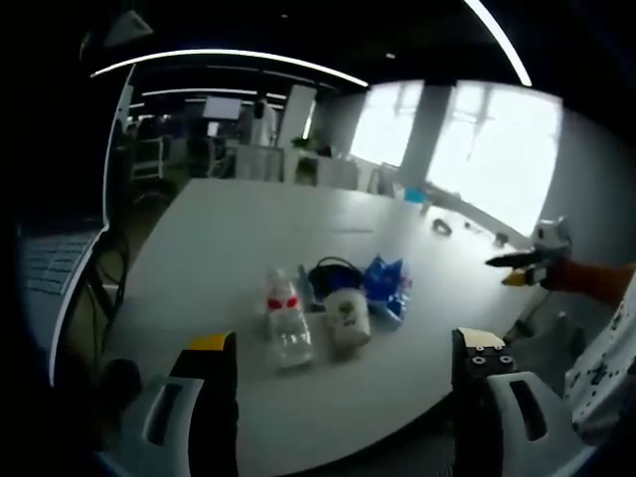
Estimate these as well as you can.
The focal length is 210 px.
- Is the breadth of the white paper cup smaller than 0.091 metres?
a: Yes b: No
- a
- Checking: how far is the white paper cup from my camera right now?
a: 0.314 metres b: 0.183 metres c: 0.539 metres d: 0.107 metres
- a
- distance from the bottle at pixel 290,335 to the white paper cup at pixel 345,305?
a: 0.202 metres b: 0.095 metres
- b
